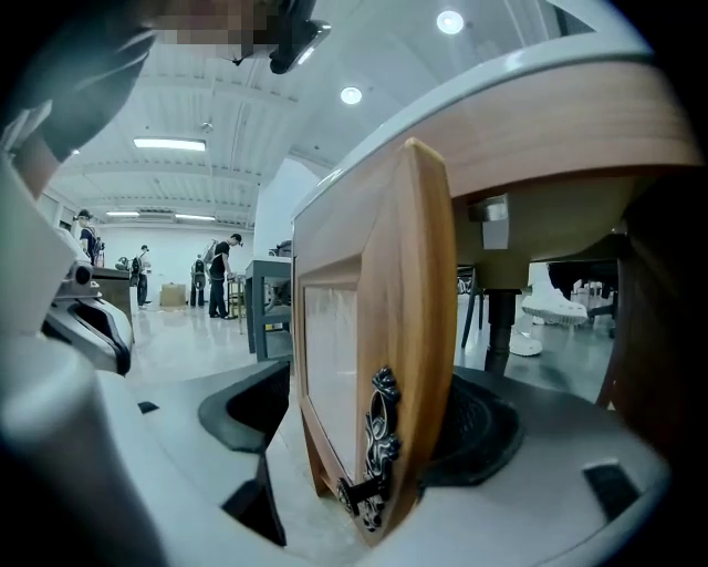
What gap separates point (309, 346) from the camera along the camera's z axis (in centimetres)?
25.0

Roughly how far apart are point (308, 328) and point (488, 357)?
29.6cm

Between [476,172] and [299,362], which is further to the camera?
[299,362]

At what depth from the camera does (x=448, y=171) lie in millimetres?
88

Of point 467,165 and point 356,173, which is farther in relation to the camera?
point 356,173

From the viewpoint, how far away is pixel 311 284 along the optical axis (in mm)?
243

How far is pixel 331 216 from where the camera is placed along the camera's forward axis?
0.191 m

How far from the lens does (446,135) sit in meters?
0.083

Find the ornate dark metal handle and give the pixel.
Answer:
(378, 443)

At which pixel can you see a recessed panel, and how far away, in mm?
(332, 354), 198 mm

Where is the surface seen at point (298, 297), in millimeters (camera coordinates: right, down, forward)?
(-95, 35, 273)

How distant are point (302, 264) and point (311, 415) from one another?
0.254 m

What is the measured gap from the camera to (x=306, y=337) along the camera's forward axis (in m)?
0.257

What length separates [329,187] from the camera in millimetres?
197

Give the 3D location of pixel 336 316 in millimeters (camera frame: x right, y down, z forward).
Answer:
(-20, 47, 192)

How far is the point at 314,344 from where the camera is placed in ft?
0.771

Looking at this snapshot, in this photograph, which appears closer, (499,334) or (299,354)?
(499,334)

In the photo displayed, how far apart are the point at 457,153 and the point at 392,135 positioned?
2.60 inches

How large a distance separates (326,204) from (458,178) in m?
0.157
